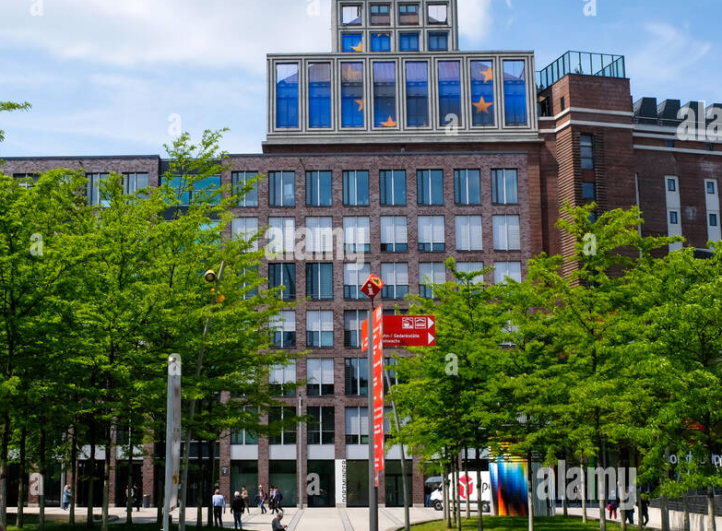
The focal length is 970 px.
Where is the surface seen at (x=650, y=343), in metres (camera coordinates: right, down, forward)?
(7.69, 2.08, 26.17)

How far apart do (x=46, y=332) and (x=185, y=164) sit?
1023cm

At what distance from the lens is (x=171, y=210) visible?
6463cm

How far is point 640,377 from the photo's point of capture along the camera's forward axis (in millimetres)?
26421

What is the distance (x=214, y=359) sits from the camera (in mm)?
29771

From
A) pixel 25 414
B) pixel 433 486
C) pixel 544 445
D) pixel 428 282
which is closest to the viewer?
pixel 25 414

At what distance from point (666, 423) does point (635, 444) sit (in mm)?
2103

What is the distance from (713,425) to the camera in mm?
26168

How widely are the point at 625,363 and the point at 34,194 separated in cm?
1643

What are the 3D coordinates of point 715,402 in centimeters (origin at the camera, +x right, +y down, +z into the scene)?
(900, 349, 2507)

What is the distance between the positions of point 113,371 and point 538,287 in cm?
1485

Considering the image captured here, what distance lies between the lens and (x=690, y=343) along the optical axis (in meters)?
26.3

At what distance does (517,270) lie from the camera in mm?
72276

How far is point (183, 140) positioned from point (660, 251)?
180ft

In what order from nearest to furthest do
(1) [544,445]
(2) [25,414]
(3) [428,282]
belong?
1. (2) [25,414]
2. (1) [544,445]
3. (3) [428,282]

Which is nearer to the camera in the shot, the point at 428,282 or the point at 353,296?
the point at 428,282

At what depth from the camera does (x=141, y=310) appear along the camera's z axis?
2631 centimetres

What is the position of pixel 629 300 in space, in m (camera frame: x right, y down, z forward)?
(7.92, 1.06, 29.09)

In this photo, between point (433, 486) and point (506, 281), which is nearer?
point (506, 281)

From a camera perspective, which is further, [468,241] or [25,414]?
[468,241]

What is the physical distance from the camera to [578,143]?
7703 centimetres

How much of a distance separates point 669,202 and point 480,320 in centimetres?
5312

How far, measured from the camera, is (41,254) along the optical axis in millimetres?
24169
